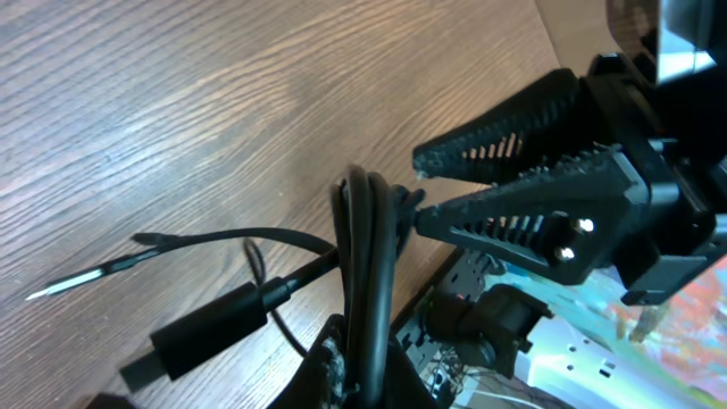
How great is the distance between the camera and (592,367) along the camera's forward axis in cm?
32.2

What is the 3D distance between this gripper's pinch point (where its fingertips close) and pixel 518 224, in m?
0.10

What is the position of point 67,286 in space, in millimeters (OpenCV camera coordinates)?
(-250, 69, 307)

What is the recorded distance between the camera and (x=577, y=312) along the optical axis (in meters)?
1.15

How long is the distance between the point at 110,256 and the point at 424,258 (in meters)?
0.37

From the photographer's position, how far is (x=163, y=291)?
34.6cm

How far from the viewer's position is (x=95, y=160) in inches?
12.57

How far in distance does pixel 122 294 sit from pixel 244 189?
14.7cm

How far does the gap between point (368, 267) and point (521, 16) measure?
2.417 feet

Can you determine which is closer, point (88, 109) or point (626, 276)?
point (626, 276)

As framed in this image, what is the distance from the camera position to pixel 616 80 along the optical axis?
0.16 meters

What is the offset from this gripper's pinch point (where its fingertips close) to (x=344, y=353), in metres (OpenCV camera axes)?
(-0.003, -0.003, -0.019)

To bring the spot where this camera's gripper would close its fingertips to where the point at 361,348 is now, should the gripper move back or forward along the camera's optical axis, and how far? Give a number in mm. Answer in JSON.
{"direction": "back", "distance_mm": 21}

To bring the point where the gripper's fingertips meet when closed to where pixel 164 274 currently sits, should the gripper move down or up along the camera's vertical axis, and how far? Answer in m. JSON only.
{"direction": "down", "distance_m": 0.032}

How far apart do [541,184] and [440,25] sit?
1.608 feet

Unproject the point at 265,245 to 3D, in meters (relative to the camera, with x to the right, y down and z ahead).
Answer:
(-0.107, 0.044, 0.400)

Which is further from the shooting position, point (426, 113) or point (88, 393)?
point (426, 113)

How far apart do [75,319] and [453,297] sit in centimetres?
39.6

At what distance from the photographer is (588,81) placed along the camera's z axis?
0.16 m

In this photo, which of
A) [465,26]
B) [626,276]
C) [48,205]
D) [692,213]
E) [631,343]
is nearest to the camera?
[692,213]

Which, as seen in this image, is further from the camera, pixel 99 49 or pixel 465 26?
pixel 465 26

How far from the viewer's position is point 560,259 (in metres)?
0.16

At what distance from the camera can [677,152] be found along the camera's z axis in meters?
0.13

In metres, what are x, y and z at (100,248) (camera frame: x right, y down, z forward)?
(-0.231, 0.038, 0.320)

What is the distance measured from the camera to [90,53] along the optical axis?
318 millimetres

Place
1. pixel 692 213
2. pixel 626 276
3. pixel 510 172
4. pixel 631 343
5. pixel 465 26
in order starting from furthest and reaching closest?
pixel 631 343 → pixel 465 26 → pixel 510 172 → pixel 626 276 → pixel 692 213

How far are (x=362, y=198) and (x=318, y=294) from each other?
0.36m
